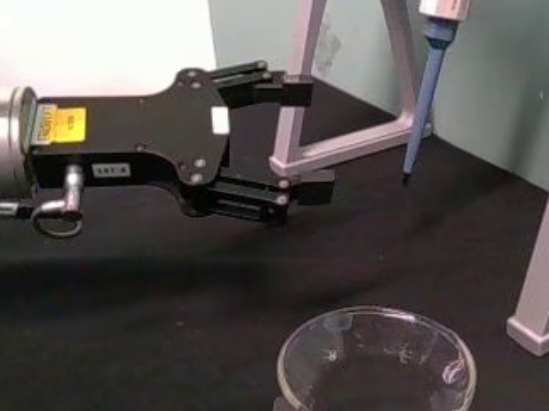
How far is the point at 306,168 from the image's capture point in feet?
1.92

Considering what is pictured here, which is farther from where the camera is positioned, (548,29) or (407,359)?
(548,29)

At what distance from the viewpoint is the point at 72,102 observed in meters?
0.35

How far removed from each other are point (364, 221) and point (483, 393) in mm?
189

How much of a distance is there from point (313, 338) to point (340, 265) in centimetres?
29.6

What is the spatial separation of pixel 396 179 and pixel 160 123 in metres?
0.27

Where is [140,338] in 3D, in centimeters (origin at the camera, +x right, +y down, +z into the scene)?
(-7.8, 7.9, 40.2)

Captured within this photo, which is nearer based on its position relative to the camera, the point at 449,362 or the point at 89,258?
the point at 449,362

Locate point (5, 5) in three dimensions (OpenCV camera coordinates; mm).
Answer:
(-376, -282, 980)

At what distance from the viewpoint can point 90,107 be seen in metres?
0.35

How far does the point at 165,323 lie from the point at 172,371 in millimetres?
44

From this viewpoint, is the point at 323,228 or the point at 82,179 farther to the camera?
the point at 323,228

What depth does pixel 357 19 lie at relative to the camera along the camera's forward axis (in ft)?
2.33

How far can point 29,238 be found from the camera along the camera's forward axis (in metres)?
0.52

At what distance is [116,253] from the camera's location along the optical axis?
49.0 centimetres

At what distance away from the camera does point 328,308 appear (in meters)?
0.41

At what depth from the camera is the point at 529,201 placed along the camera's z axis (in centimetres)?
51.5
